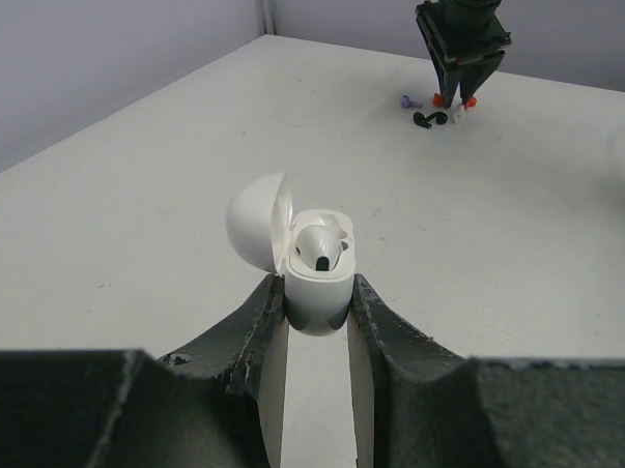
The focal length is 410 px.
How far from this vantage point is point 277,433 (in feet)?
0.37

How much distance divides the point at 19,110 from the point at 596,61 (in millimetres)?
836

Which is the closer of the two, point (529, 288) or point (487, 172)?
point (529, 288)

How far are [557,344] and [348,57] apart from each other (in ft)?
1.96

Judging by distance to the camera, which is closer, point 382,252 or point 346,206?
point 382,252

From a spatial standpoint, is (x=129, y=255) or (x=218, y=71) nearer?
(x=129, y=255)

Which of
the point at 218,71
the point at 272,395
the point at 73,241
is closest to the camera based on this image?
the point at 272,395

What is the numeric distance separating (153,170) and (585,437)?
21.08 inches

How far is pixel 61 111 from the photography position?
597 millimetres

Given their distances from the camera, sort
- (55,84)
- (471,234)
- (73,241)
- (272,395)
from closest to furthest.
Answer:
(272,395) → (471,234) → (73,241) → (55,84)

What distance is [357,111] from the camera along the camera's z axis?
1.902ft

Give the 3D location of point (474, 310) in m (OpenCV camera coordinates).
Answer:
(0.131, 0.062, 0.326)

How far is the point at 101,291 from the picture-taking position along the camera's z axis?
1.216 feet

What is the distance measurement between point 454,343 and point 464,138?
0.985 ft

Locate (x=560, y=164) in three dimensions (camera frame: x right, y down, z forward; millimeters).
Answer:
(283, -80, 455)

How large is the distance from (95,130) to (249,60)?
306 millimetres

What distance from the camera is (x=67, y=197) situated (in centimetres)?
48.1

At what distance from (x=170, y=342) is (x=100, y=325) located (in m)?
0.07

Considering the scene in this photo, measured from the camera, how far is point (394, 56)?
2.341ft

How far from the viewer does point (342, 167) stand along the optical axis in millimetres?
483

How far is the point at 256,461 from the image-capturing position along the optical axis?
8.0 centimetres

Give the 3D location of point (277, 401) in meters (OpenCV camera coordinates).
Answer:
(-0.010, 0.046, 0.111)

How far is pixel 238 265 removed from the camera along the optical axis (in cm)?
38.1
